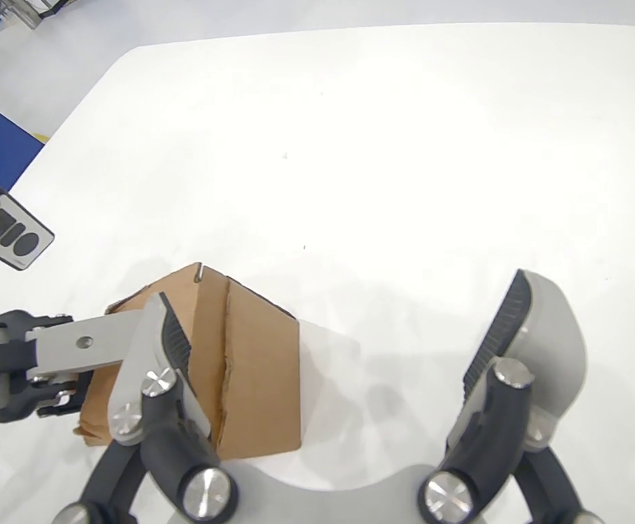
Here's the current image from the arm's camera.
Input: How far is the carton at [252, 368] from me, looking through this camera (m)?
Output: That's 0.167 m.
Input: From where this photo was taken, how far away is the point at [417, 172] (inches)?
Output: 9.9 in.
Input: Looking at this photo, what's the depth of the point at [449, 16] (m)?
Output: 1.414 m.
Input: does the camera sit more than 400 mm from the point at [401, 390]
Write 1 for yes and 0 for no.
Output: 0
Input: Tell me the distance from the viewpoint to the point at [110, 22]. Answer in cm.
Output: Estimated at 331.6 cm.
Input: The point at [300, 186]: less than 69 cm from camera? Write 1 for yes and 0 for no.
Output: 1
